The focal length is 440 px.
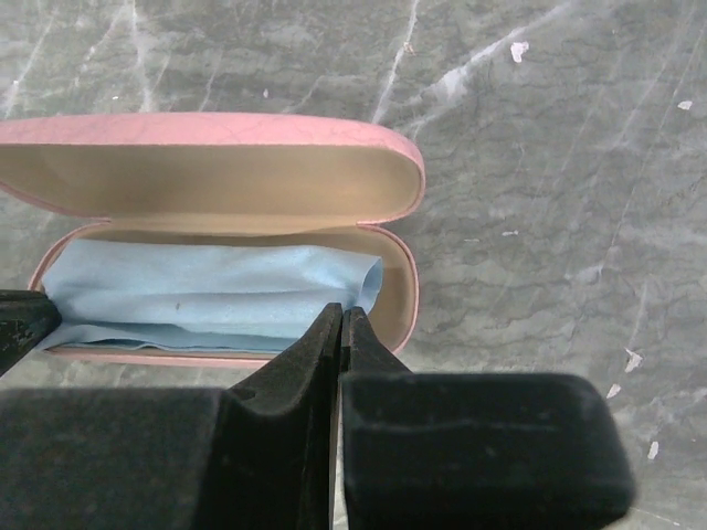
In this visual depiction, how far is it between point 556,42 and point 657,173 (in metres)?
0.074

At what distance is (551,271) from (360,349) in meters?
0.125

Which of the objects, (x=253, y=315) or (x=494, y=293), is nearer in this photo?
(x=253, y=315)

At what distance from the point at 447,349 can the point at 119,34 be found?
0.212m

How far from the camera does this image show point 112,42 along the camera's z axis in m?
0.202

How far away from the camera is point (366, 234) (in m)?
0.188

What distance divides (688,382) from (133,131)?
24.4cm

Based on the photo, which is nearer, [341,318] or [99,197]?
[341,318]

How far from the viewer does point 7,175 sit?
15.5 cm

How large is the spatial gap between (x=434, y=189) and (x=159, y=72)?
13.9 centimetres

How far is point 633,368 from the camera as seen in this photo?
0.630 ft

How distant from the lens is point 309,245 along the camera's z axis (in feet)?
0.555

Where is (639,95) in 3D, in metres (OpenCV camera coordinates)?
(0.123, -0.074, 0.190)

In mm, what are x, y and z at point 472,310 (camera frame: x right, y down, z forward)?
(50, 22, 195)

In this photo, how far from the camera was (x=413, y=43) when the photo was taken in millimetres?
195

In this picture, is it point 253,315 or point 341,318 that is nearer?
point 341,318

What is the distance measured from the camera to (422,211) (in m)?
0.196

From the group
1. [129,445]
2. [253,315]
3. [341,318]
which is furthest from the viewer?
[253,315]

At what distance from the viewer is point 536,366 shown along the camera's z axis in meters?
0.194

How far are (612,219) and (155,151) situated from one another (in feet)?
0.617

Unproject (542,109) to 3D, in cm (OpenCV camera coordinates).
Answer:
(8.1, -6.8, 19.3)

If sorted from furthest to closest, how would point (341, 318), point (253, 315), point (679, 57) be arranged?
1. point (679, 57)
2. point (253, 315)
3. point (341, 318)

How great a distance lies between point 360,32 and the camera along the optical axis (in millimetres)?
196
